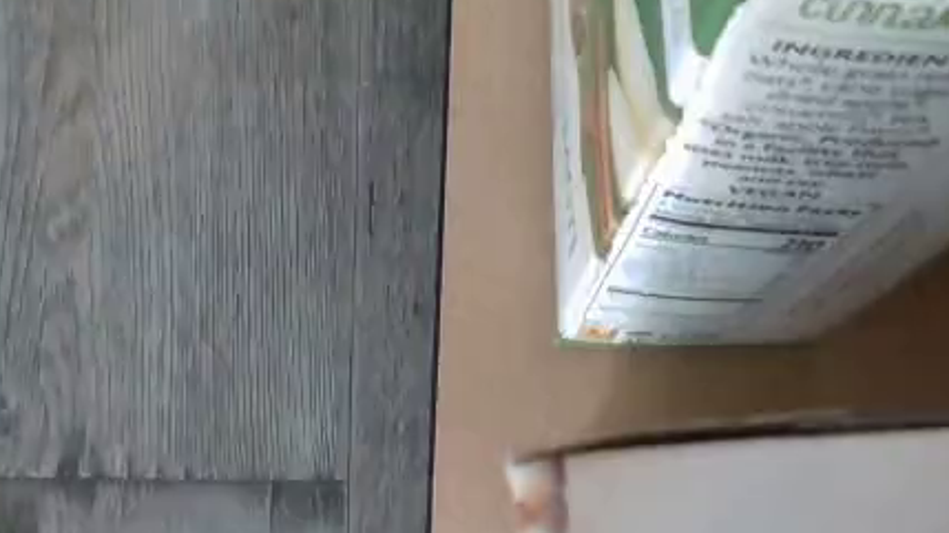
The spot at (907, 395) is 0 centimetres above the shelf.
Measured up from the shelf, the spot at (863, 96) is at 17 centimetres.
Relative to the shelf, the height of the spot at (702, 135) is 15 centimetres.
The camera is 32 centimetres above the shelf.
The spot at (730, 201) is 12 centimetres above the shelf.
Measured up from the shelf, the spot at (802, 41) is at 18 centimetres.
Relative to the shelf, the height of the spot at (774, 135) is 15 centimetres.
